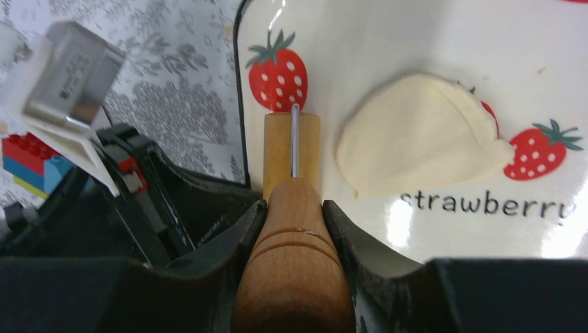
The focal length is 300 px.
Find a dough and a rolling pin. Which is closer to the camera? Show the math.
Dough: pixel (419, 143), depth ≈ 21.2 cm
Rolling pin: pixel (292, 298), depth ≈ 6.9 cm
Compare the depths: 6.9 < 21.2
Answer: rolling pin
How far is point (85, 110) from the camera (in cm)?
13.3
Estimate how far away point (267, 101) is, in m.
0.24
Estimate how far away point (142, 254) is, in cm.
16.6
